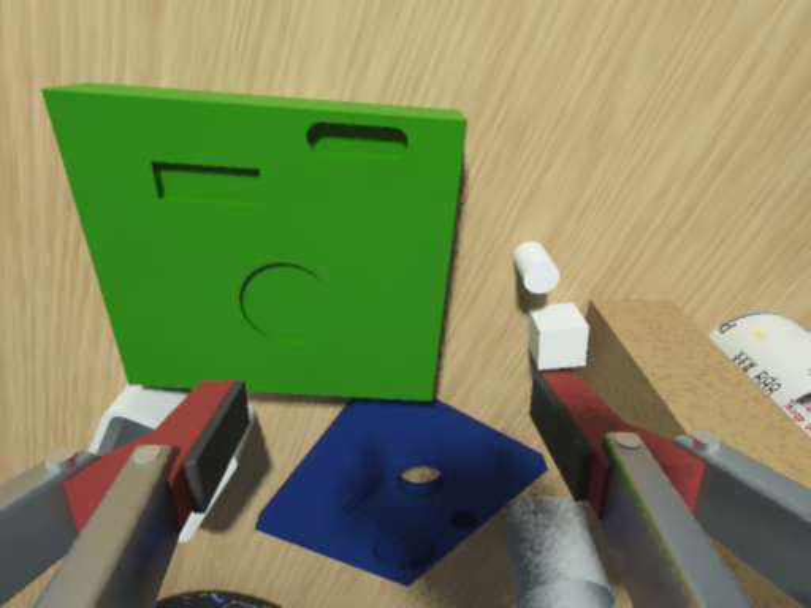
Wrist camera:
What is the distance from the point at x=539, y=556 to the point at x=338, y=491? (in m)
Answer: roughly 0.15m
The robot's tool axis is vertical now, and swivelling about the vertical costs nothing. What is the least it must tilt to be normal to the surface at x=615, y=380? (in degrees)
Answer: roughly 90 degrees
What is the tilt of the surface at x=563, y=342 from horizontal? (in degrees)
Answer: roughly 0 degrees
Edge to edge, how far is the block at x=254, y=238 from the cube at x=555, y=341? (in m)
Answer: roughly 0.06m
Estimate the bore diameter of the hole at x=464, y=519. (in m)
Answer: roughly 0.02m
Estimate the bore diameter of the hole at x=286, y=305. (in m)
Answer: roughly 0.05m
